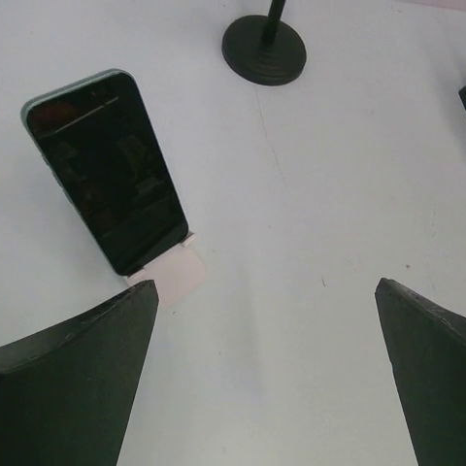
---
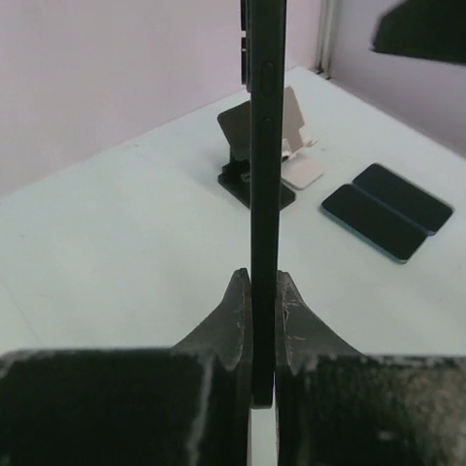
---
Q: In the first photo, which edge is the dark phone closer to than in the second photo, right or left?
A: left
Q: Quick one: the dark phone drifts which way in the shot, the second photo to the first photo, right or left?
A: left
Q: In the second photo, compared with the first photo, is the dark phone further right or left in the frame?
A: right
